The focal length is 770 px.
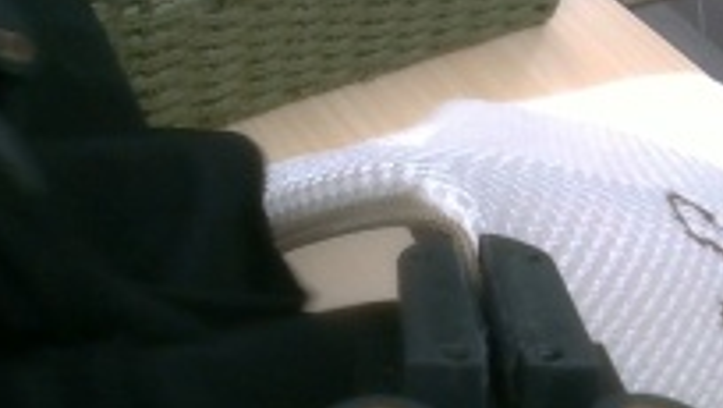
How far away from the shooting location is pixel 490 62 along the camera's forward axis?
0.436m

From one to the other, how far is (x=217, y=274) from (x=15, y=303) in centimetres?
3.9

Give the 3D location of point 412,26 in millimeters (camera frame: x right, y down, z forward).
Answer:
(27, -90, 397)

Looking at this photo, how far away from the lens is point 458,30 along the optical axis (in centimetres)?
42.3

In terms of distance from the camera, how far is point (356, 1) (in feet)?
1.185

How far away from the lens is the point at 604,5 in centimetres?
50.0

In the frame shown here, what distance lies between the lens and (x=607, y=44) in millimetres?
470

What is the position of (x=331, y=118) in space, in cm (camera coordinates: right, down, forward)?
(-1.4, -4.1, 38.3)

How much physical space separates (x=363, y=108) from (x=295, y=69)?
0.042 m

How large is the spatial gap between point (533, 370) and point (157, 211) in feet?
0.253

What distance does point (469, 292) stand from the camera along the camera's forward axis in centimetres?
9.3

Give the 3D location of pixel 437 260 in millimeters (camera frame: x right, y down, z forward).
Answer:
(10, 8, 101)

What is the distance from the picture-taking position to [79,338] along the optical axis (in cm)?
10.3

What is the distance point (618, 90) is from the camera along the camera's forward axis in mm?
419

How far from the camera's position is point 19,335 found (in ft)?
0.321

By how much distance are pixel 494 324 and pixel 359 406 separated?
0.022 m
